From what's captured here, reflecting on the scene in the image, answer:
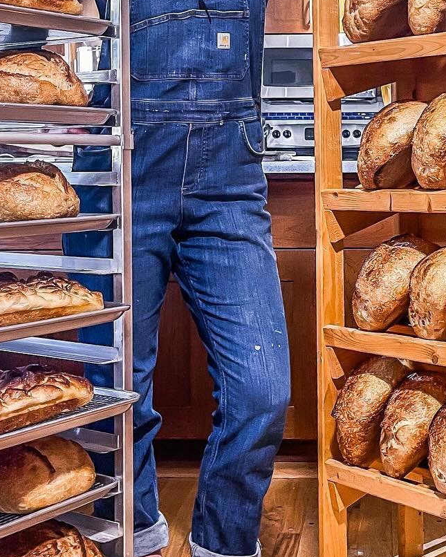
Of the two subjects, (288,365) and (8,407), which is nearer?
(8,407)

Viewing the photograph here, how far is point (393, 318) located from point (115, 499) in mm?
618

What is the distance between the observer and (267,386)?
2095 mm

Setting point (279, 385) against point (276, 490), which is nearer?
point (279, 385)

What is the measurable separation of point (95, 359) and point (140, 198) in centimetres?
38

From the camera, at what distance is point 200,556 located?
2.20m

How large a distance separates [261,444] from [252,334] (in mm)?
233

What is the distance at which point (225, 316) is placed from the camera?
2108 mm

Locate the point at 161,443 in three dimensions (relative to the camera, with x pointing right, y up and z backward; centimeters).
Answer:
(-20, -54, -338)

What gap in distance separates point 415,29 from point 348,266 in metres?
1.43

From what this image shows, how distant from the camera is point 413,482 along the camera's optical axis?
1896mm

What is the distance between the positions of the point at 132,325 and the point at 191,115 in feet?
1.46

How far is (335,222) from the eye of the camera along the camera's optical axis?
1.97m

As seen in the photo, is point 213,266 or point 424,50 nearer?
point 424,50

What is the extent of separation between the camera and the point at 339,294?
202 cm

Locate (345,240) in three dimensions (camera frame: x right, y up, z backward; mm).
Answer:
(248, 78, -2004)

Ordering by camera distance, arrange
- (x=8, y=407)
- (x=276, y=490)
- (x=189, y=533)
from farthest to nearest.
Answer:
(x=276, y=490), (x=189, y=533), (x=8, y=407)

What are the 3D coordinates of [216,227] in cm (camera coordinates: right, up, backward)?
(-1, 11, -209)

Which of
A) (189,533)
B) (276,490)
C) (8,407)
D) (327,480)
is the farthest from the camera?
(276,490)

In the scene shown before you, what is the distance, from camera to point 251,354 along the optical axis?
209cm

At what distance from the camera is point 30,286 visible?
1728 millimetres

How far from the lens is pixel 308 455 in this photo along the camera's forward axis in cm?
331

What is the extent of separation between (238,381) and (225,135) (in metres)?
0.52
